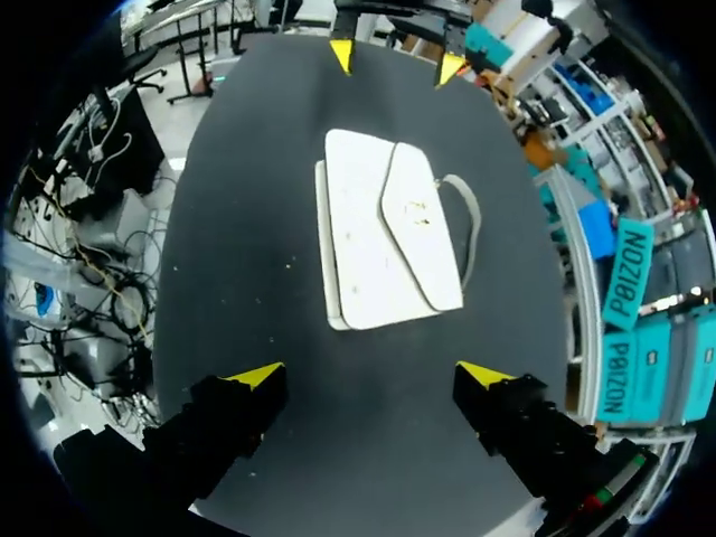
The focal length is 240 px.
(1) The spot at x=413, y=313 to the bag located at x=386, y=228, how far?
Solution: 3 in.
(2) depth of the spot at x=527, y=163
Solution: 19 in.
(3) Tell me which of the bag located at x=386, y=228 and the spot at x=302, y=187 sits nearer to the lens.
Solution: The bag located at x=386, y=228.
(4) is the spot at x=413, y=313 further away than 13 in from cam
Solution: No.
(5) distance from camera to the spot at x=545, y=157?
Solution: 60 in.
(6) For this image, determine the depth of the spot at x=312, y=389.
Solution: 8 in.
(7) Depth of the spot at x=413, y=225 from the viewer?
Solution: 9 in.
